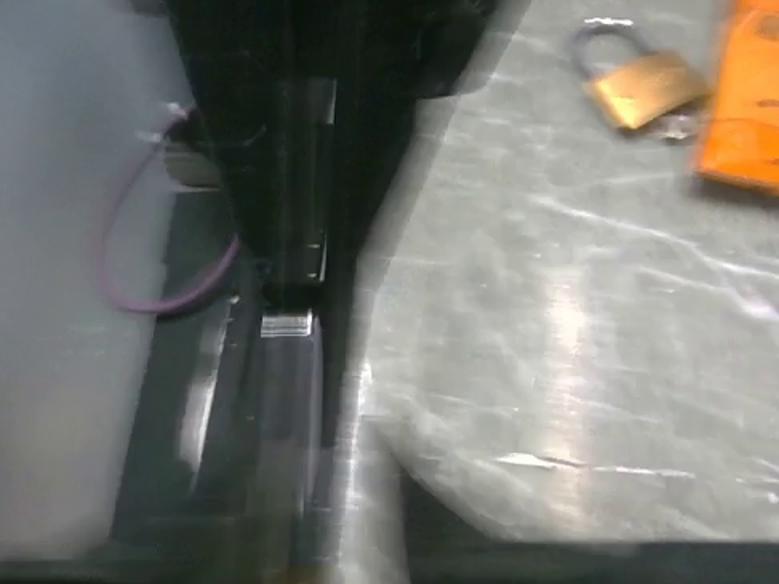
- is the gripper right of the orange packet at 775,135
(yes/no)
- No
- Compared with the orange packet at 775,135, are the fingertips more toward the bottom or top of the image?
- The fingertips are closer to the bottom edge than the orange packet at 775,135.
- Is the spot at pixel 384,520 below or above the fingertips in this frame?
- The spot at pixel 384,520 appears below the fingertips in the frame.
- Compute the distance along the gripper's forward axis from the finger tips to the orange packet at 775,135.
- Along the tool axis, the orange packet at 775,135 sits beyond the tool tip by 31.0 cm.
